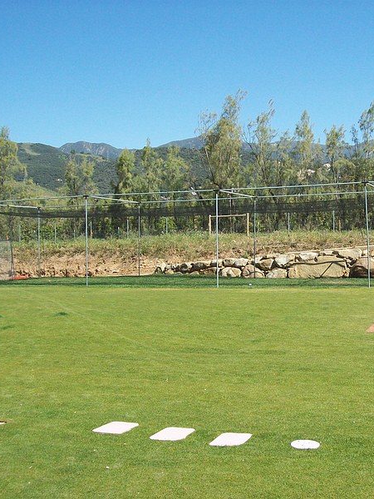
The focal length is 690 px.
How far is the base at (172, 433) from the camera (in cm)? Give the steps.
Endpoints: (149, 438), (194, 429)
True span ≈ 38.7 cm
Apparent span = √((194 − 149)² + (438 − 429)²) = 46 px
Depth = focal length × true span / apparent span = 690 × 38.7 / 46 = 580.5 cm
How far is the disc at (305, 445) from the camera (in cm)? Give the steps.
Endpoints: (290, 444), (320, 444)
True span ≈ 23.1 cm
Apparent span = 320 − 290 = 30 px
Depth = focal length × true span / apparent span = 690 × 23.1 / 30 = 531.3 cm
